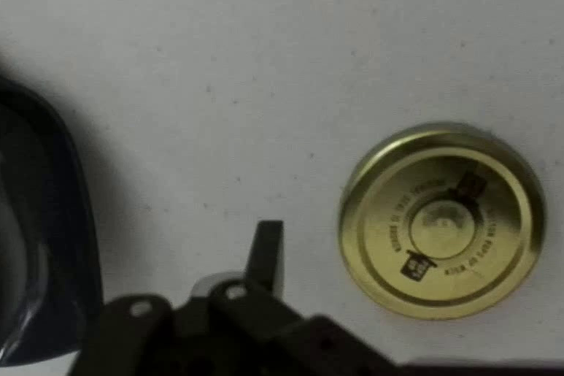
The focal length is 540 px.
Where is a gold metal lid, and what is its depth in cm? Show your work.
Position in the image: (441, 217)
Edge pixels: (340, 221), (543, 221)
Apparent span = 543 − 340 = 203 px
Real span ≈ 6.3 cm
Distance = focal length × real span / apparent span = 540 × 6.3 / 203 = 16.8 cm
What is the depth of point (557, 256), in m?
0.180
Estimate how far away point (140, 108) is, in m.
0.166
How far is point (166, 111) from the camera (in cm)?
16.7
